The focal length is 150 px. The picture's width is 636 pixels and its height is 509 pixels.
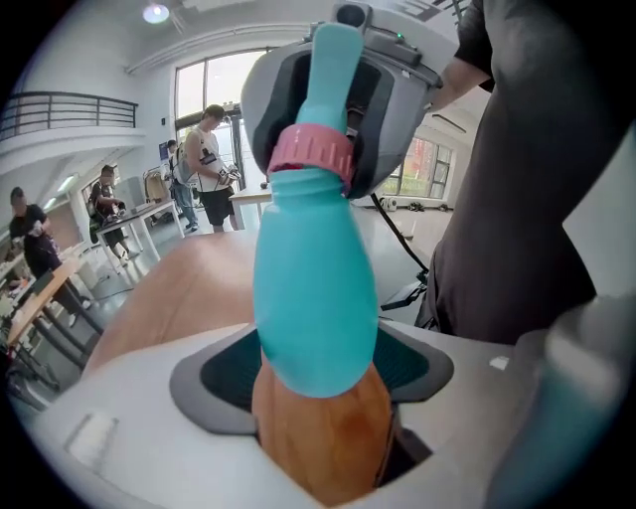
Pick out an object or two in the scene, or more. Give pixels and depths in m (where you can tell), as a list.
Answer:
- spray bottle [317,297]: 0.075 m
- pink ring [311,153]

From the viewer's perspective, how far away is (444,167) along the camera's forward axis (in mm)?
3922

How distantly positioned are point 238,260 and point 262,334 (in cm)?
36.3

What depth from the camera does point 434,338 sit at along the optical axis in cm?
6.3

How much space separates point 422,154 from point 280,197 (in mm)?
5882

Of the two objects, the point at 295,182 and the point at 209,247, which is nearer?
the point at 295,182

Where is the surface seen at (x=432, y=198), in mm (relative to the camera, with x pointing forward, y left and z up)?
(4577, -4255, 1911)

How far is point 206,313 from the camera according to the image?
24.3cm

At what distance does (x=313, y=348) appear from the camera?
0.263 feet

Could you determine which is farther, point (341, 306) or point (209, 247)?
point (209, 247)

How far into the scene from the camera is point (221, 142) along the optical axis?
298.1 cm

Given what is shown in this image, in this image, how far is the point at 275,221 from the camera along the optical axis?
0.240 feet

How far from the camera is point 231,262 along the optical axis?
0.389m

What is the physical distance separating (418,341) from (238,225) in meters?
1.509

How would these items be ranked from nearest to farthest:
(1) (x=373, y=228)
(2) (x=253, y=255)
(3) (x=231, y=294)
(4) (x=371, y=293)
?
(4) (x=371, y=293) → (3) (x=231, y=294) → (2) (x=253, y=255) → (1) (x=373, y=228)

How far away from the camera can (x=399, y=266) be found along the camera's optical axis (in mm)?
1786

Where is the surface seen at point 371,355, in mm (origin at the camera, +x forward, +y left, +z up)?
(98, -41, -81)

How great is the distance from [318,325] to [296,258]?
0.128ft
